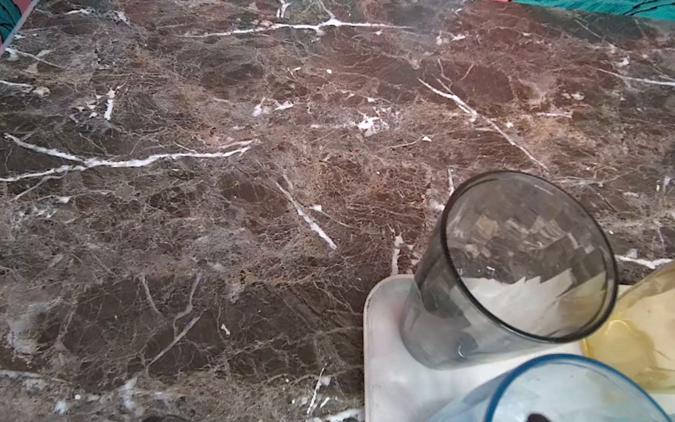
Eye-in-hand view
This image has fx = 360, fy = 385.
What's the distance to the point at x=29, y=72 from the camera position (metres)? 0.394 metres.
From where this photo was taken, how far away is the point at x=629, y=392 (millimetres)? 142 millimetres.
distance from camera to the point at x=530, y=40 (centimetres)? 48.8 centimetres.
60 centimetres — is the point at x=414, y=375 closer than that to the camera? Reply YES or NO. YES.
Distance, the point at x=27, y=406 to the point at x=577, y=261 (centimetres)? 35.2 centimetres.
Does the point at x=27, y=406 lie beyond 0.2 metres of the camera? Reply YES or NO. YES.
